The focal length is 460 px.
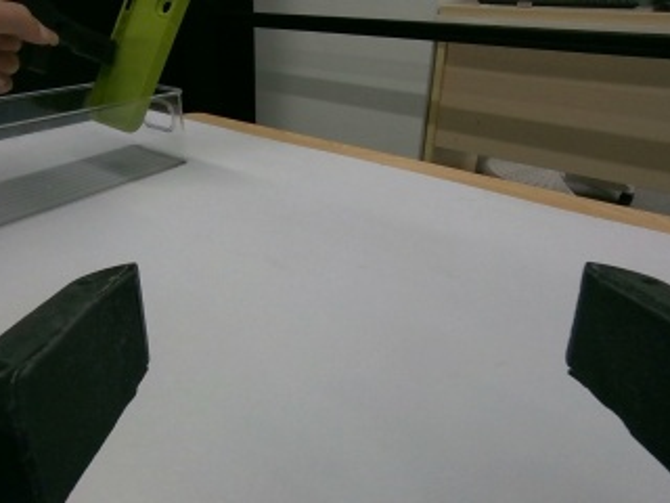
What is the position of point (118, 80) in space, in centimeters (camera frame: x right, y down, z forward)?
(-21.6, -17.0, 44.2)

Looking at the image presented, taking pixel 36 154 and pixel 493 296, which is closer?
pixel 493 296

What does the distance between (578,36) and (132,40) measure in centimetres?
89.4

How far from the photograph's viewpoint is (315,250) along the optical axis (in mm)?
324

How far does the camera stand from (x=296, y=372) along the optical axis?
221 mm

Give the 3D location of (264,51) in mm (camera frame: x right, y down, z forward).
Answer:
(-271, -770, 1736)

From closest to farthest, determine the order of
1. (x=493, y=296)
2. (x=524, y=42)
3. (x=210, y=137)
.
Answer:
(x=493, y=296) < (x=210, y=137) < (x=524, y=42)

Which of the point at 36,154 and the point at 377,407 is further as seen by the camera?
the point at 36,154

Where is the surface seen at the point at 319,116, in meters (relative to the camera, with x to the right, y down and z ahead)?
(-0.061, -0.512, 1.722)

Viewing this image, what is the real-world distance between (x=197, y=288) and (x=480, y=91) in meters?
1.35

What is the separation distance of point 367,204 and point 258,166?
0.14m

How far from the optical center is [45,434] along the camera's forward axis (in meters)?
0.06

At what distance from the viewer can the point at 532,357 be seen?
0.23 m

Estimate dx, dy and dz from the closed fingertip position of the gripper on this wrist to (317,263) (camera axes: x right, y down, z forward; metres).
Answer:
(-0.017, 0.001, 0.196)

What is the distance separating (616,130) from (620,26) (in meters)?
0.26

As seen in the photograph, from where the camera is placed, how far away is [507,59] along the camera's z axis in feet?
4.36

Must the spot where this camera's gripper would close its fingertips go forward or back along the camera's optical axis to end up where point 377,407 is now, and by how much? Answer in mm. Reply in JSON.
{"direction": "forward", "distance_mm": 91}

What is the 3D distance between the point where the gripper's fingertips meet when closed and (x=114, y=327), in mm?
56

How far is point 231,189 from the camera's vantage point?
418 millimetres

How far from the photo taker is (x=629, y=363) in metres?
0.08

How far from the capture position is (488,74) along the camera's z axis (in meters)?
1.37

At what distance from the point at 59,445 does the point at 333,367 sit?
0.17m

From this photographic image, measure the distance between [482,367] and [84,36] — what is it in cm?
41.8

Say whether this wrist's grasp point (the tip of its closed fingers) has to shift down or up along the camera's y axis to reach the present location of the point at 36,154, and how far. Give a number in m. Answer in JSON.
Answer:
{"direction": "up", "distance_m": 0.084}

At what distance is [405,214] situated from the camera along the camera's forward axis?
37.9 centimetres

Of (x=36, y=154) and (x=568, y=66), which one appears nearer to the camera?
(x=36, y=154)

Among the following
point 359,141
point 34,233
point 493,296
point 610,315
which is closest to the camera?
point 610,315
